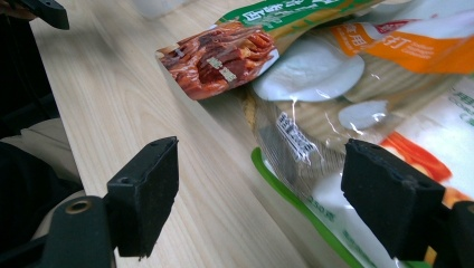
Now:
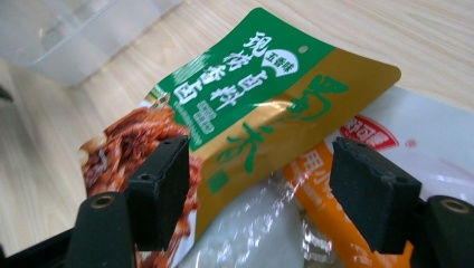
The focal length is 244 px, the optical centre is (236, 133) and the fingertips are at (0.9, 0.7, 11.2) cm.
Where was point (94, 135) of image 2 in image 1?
[168, 45]
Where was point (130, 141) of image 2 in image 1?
[207, 37]
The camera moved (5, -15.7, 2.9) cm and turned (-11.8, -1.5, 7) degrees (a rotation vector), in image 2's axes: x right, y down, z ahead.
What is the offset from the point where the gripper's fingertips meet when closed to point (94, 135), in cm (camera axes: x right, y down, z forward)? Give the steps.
Match in image 1: (168, 45)
Lens distortion: small
Corrected for the turn = (168, 45) rotated by (11.8, 1.5, -7) degrees = (154, -6)
Shift in y = -6 − 135 = -141 px
Pixels from centre = -6 − 133 = -139 px
Depth = (focal length × move down − pixels from centre × move ahead) / shift = (244 × (-15.7) − (-139) × 2.9) / (-141) = (-3830.8 − (-403.1)) / (-141) = -3427.7 / (-141) = 24.3 cm
Right of the camera ≈ -14.3 cm
Down from the camera ≈ 0.2 cm
From the fingertips = (right, down, depth) − fingertips = (-14.3, 0.2, 24.3) − (0.9, 0.7, 11.2) = (-15.2, -0.5, 13.1) cm
Would closing now pinch that exact spot? no
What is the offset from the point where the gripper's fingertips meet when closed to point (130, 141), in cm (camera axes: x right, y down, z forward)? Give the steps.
Match in image 1: (207, 37)
Lens distortion: small
Corrected for the turn = (207, 37) rotated by (11.8, 1.5, -7) degrees = (195, -22)
Shift in y = -22 − 141 = -163 px
Pixels from centre = -22 − 133 = -155 px
Depth = (focal length × move down − pixels from centre × move ahead) / shift = (244 × (-15.7) − (-155) × 2.9) / (-163) = (-3830.8 − (-449.5)) / (-163) = -3381.3 / (-163) = 20.7 cm
Right of the camera = (x − centre x) × depth / focal length = (130 − 236) × 20.7 / 244 = -9.0 cm
Down from the camera = (y − centre y) × depth / focal length = (141 − 133) × 20.7 / 244 = 0.7 cm
From the fingertips = (right, down, depth) − fingertips = (-9.0, 0.7, 20.7) − (0.9, 0.7, 11.2) = (-9.9, 0.0, 9.5) cm
Would closing now pinch that exact spot? no
